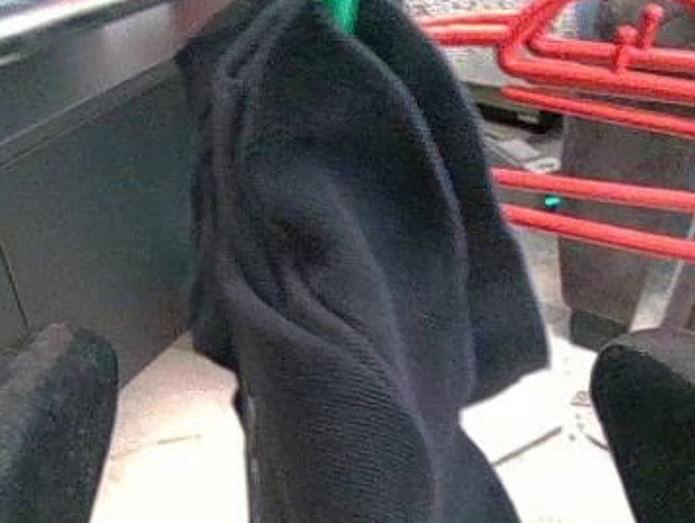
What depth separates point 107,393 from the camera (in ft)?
0.312

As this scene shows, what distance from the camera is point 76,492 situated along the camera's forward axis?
0.263 ft

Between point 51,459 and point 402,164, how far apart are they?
3.03 inches

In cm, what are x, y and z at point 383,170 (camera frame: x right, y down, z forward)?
(0.6, -1.5, 12.8)

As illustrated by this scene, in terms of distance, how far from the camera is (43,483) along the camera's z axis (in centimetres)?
6.8

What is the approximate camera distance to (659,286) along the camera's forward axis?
668 millimetres

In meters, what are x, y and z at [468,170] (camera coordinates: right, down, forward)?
(0.022, -0.017, 0.147)

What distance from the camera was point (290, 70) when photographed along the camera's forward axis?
0.121 metres

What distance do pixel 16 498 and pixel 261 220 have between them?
6.4 cm

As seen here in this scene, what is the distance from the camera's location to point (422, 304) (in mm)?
134

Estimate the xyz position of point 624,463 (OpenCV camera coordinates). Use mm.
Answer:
(33, 24, 93)

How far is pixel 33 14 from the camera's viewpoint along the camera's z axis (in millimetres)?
99

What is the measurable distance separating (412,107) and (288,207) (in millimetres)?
27

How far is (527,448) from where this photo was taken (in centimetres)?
109.6

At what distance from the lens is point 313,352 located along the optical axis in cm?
10.5
